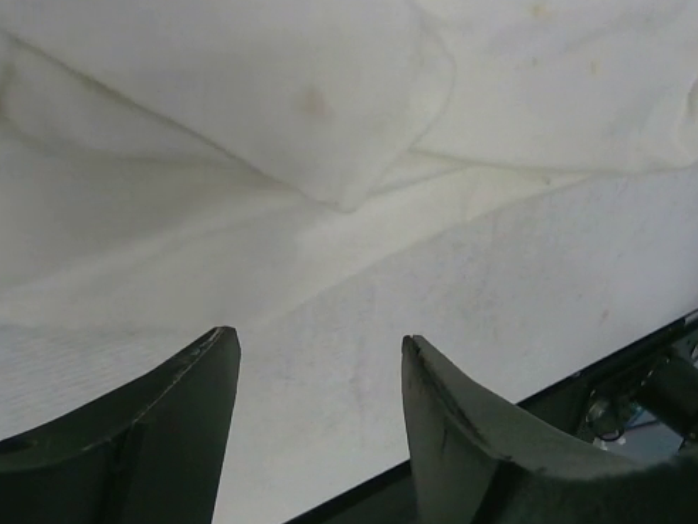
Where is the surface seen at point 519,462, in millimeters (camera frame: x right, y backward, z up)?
(20, -65, -24)

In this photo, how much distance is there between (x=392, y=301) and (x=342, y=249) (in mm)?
53

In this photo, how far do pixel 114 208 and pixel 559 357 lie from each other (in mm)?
363

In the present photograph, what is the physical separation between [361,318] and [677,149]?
0.251 meters

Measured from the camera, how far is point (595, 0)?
265 mm

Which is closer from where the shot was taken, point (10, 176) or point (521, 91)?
point (10, 176)

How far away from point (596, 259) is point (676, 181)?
8.0cm

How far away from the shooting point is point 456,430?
8.2 centimetres

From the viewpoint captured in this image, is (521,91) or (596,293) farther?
(596,293)

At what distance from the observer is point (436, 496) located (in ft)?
0.318

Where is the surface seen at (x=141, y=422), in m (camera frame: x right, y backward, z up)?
(-0.032, -0.083, -0.024)

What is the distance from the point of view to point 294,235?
241 millimetres

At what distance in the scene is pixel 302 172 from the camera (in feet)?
0.743

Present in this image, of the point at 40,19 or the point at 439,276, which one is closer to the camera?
the point at 40,19

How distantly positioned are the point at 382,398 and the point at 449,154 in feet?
0.510

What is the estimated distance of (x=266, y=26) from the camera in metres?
0.190

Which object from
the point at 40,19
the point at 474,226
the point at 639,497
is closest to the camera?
the point at 639,497

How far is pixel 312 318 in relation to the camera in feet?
0.896

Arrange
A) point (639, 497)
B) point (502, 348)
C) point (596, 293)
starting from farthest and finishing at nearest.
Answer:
point (596, 293), point (502, 348), point (639, 497)

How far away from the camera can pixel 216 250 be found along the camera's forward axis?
224 millimetres

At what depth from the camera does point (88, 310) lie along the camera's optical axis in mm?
207

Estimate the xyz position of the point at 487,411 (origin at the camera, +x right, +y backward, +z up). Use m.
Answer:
(0.022, -0.090, -0.024)

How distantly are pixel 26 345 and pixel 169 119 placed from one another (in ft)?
0.323
